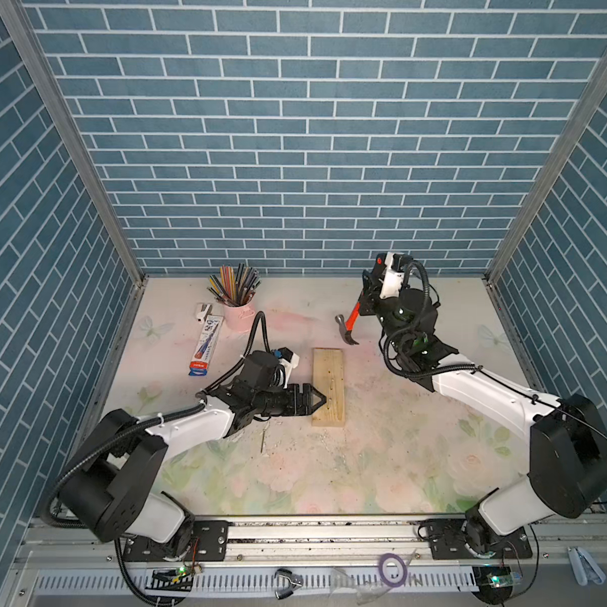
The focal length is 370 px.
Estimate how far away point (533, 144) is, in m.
0.937
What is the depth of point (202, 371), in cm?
99.9
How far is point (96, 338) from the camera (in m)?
1.029
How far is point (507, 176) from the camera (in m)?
0.998
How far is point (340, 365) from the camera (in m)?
0.981
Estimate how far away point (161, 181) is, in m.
1.006
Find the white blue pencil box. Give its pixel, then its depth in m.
(200, 360), 1.012 m
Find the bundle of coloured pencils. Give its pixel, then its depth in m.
(230, 286), 1.044 m
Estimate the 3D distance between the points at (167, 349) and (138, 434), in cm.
60.2
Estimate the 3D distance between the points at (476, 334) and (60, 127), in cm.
120.0
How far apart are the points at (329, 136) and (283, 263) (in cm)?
44.2
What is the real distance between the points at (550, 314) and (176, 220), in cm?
107.9
